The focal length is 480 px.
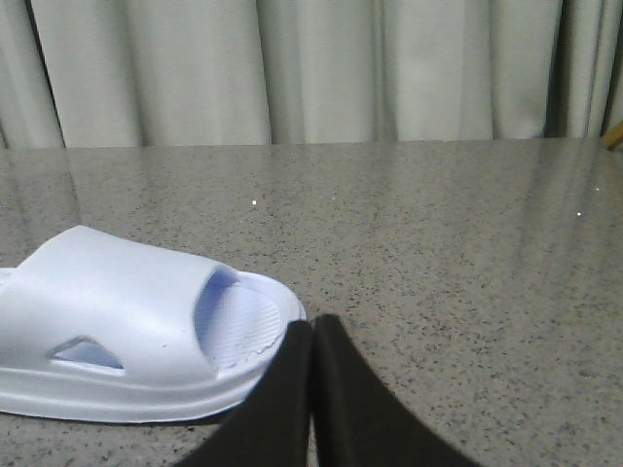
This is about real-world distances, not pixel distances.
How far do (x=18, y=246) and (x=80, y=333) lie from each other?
0.208m

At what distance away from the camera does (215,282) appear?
0.836 feet

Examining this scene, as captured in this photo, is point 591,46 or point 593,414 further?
point 591,46

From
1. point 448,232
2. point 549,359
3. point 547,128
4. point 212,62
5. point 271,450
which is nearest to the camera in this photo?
point 271,450

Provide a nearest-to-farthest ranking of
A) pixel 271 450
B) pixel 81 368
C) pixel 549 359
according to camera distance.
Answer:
pixel 271 450
pixel 81 368
pixel 549 359

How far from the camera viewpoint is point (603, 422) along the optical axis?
0.658 feet

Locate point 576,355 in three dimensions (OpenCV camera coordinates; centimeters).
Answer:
(13.0, 6.6, 24.0)

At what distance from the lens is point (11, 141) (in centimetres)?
61.5

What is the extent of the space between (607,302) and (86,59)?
57.8 cm

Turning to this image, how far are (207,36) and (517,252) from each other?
0.431 metres

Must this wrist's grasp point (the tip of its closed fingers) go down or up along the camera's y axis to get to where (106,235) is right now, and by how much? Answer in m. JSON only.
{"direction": "up", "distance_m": 0.025}

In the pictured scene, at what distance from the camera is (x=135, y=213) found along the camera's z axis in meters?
0.415

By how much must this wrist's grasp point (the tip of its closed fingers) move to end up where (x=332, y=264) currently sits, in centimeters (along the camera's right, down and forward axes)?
(1.1, -0.4, 21.2)

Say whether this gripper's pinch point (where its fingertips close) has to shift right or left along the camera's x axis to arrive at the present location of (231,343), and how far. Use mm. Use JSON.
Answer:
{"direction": "left", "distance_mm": 40}

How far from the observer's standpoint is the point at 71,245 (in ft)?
0.762

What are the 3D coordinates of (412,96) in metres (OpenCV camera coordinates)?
(0.123, -0.161, 0.605)

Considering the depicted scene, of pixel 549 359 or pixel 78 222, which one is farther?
pixel 78 222

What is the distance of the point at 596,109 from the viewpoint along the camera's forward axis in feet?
2.059

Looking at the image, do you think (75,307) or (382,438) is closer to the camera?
(382,438)

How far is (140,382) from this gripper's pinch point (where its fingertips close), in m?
0.116

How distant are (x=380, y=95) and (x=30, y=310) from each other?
0.499 meters

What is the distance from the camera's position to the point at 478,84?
601 millimetres

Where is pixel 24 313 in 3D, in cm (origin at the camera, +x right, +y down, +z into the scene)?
(-11.9, 3.7, 19.8)

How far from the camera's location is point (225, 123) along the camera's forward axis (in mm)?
609

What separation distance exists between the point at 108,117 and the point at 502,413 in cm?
56.0

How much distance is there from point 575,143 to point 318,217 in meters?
0.391

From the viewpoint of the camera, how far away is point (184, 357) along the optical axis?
0.200 meters
